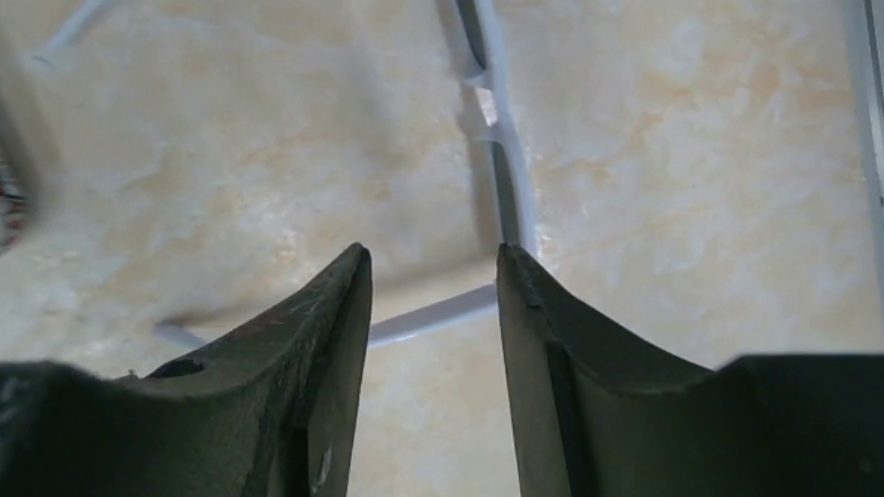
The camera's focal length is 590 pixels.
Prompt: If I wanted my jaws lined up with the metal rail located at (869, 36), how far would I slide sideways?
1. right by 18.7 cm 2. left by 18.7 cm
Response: 1

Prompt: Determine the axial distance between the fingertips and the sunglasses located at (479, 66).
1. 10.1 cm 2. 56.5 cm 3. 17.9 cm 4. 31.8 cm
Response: 1

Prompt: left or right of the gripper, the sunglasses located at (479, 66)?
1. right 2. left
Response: 1

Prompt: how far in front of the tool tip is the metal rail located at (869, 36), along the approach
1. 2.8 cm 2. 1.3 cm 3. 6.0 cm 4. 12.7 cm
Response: 4

